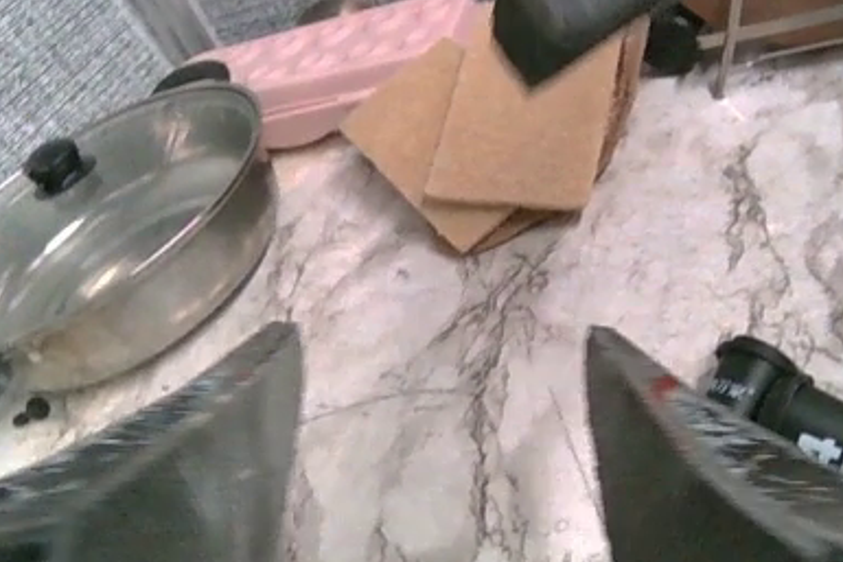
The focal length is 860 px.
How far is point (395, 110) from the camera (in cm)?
56.6
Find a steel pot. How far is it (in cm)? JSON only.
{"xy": [132, 224], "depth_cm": 65.2}
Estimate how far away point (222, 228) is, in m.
0.52
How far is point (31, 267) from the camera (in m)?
0.63
